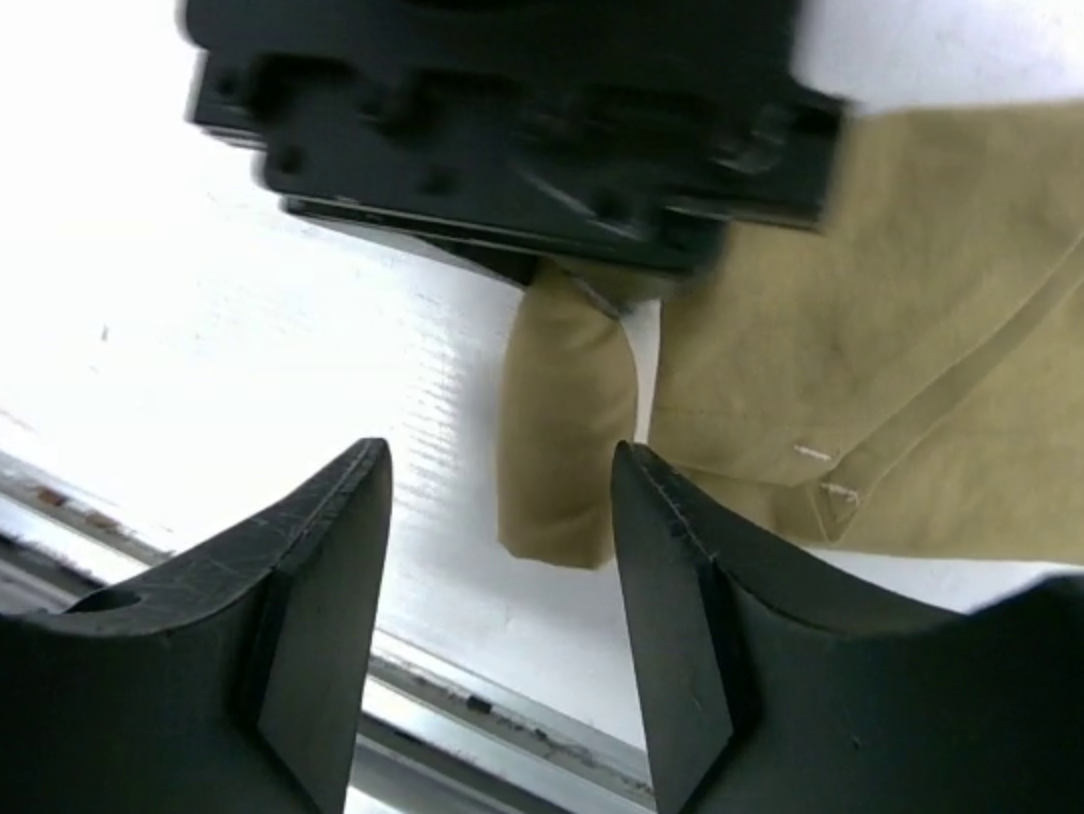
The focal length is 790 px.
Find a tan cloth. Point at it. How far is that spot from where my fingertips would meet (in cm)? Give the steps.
Where the fingertips would meet: at (486, 446), depth ≈ 14.9 cm
Tan cloth: at (913, 381), depth ≈ 16.9 cm
Ahead = object depth − fingertip depth = 16.9 − 14.9 = 2.0 cm
Right of the fingertips ≈ 9.2 cm
Down from the fingertips ≈ -1.1 cm
Total distance = √(ahead² + right² + down²) = √(2.0² + 9.2² + (-1.1)²) = 9.5 cm
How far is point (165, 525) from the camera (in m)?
0.207
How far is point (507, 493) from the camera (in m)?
0.171
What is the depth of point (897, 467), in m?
0.171
